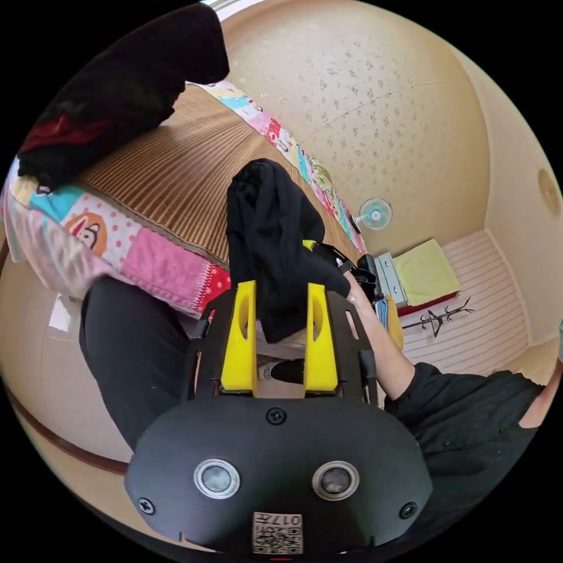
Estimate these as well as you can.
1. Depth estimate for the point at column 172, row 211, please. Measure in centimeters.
I'd say 22.7 cm.
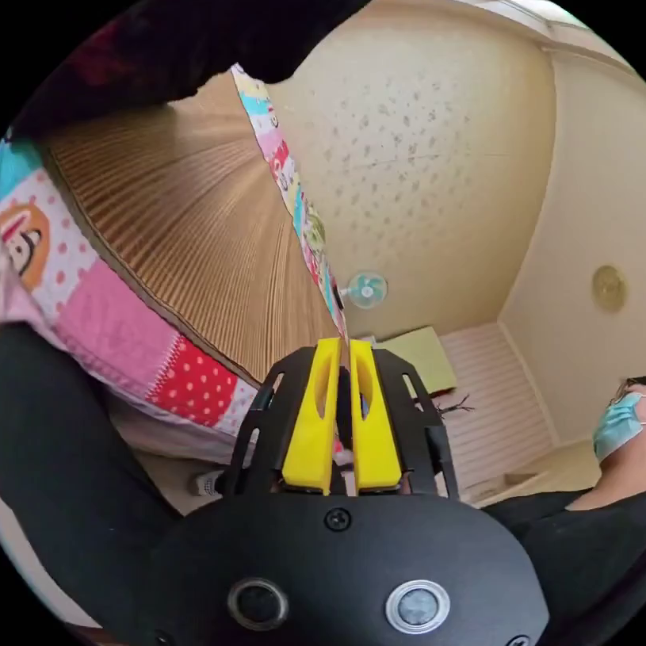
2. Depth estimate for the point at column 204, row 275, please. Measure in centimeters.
I'd say 33.7 cm.
